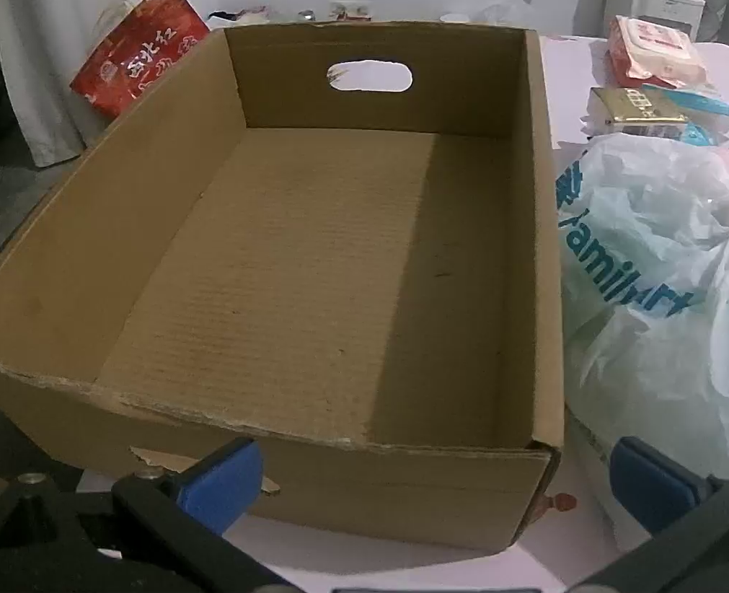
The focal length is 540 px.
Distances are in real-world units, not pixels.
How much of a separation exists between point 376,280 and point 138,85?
4.335 feet

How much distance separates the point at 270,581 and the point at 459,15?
1972 mm

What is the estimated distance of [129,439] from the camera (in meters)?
0.22

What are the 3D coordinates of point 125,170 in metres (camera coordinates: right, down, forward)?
(-0.182, -0.094, 0.369)

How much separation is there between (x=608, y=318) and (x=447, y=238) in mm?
177

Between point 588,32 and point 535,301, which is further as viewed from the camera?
point 588,32

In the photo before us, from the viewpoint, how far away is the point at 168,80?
403 millimetres

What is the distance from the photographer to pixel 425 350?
33.5 centimetres

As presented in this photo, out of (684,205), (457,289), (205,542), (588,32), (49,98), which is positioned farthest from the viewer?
(588,32)

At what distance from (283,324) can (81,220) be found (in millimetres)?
159

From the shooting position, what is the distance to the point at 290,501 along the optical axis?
0.24 metres

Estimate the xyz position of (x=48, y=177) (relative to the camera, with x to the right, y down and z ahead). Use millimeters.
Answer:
(-1005, -374, 1460)

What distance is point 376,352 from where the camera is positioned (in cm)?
33.8

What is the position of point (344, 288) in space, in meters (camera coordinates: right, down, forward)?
(-0.014, -0.005, 0.376)

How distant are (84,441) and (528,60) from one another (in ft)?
1.23

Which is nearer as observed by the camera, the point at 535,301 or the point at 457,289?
the point at 535,301

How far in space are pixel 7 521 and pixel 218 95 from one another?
1.539 ft

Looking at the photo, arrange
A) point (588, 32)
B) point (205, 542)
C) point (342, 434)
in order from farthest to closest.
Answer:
point (588, 32) > point (342, 434) > point (205, 542)

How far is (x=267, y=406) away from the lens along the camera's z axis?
321mm

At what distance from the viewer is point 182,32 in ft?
4.52

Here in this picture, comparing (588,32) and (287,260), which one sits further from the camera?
(588,32)

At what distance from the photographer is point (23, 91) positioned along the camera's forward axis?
1.32 metres

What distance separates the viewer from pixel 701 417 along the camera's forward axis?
0.595ft
